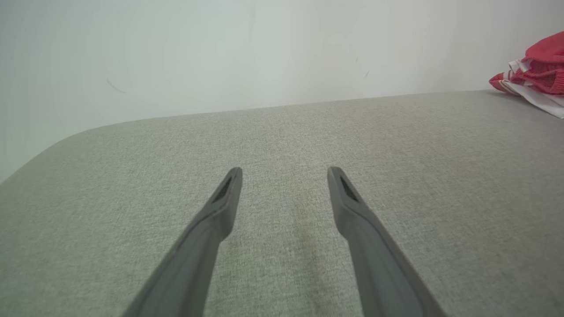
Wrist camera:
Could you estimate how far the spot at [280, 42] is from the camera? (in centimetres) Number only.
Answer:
43.5
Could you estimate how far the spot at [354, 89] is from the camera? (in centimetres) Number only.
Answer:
51.3
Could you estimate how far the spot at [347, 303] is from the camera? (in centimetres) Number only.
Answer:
11.3
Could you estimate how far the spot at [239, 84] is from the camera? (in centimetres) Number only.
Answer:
46.6
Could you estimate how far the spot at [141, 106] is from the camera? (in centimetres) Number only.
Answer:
45.8
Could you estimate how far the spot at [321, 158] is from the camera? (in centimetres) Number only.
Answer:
21.0
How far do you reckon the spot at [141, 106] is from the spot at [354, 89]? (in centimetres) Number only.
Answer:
48.1
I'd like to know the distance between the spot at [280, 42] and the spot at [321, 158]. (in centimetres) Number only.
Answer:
32.4
